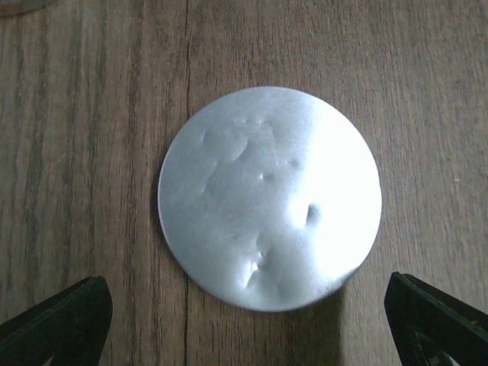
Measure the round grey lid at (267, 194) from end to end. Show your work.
Real span ~ 8.4 cm
Opposite edges: (219, 98), (319, 298)
Span in pixels = sqrt((319 - 219)**2 + (298 - 98)**2) = 224 px
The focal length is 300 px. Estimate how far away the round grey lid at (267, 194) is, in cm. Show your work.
Distance = focal length * real span / span in pixels = 300 * 8.4 / 224 = 11.2 cm
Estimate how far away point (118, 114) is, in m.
0.122
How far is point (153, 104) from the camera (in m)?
0.123
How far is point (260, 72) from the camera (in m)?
0.127
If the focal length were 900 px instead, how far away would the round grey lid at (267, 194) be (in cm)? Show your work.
Distance = focal length * real span / span in pixels = 900 * 8.4 / 224 = 33.8 cm
